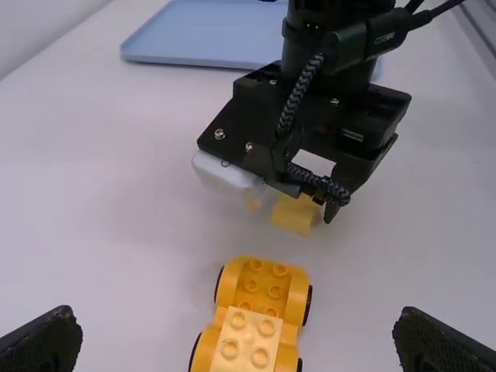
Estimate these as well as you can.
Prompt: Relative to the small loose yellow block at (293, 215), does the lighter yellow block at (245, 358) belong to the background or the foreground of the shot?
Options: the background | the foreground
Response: the foreground

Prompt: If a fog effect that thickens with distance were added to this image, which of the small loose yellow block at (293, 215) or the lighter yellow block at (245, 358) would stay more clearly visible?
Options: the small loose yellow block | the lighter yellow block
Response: the lighter yellow block

